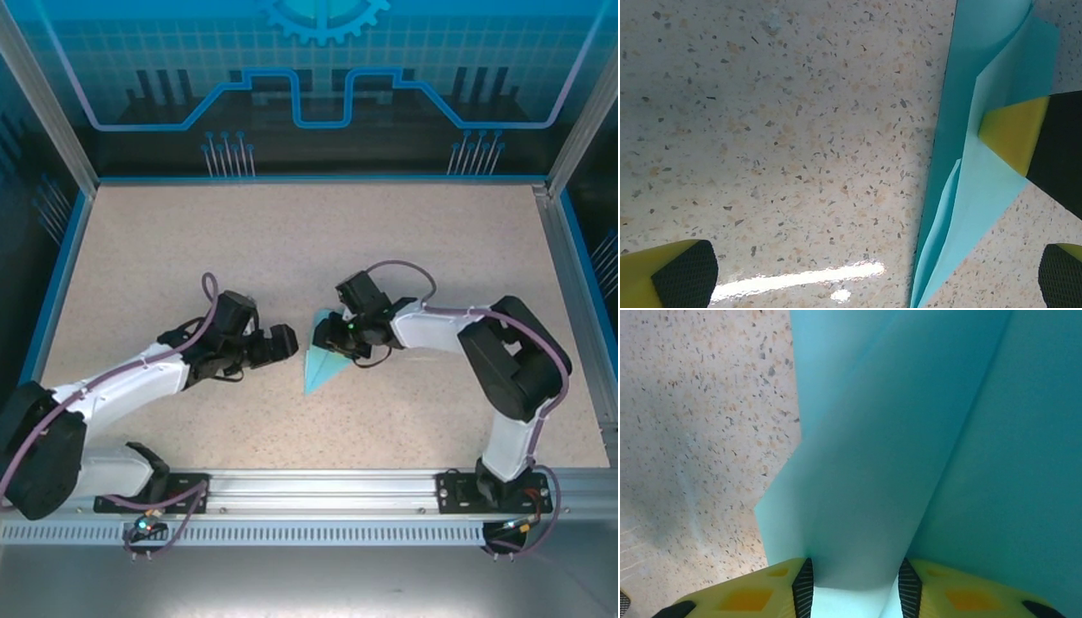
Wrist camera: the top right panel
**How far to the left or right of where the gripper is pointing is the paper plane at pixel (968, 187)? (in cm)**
5.1 right

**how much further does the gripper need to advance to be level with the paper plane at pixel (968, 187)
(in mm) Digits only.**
89

